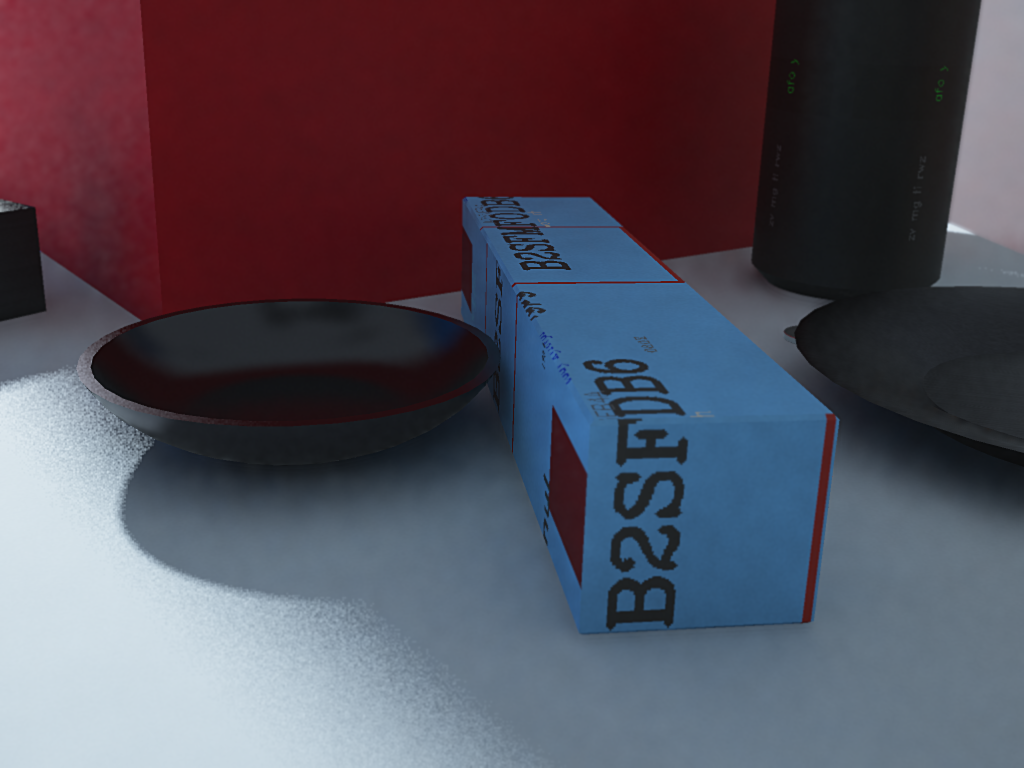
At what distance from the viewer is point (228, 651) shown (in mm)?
191

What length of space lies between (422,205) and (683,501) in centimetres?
22.4

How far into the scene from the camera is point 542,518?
9.15 inches

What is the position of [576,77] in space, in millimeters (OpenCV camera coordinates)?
(23, -109, 417)

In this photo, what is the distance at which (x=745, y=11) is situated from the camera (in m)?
0.456

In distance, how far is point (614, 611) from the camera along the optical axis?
19.7 centimetres

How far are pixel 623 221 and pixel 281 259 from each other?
14.2cm

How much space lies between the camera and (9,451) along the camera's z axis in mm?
267

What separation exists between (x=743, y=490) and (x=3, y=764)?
118 millimetres

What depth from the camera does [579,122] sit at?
0.423 m

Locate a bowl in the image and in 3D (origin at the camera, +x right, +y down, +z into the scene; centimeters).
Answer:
[289, 377], at (-5.8, -0.2, 30.8)

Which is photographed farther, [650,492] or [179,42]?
[179,42]

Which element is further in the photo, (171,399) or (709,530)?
(171,399)

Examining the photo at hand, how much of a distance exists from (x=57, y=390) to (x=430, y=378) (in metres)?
0.098

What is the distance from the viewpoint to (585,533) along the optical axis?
0.629ft

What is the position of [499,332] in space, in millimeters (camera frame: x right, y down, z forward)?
(-3, -13, 290)

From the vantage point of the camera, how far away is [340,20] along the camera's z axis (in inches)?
14.09

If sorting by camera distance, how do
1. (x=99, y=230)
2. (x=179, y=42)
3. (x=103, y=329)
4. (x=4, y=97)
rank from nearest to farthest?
(x=179, y=42), (x=103, y=329), (x=99, y=230), (x=4, y=97)
